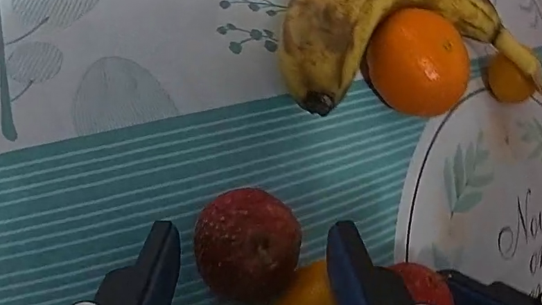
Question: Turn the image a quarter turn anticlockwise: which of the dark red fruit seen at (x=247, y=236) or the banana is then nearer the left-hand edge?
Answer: the banana

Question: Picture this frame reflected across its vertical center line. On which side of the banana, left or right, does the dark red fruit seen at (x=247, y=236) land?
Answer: right

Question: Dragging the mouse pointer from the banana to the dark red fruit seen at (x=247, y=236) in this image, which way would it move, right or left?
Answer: left

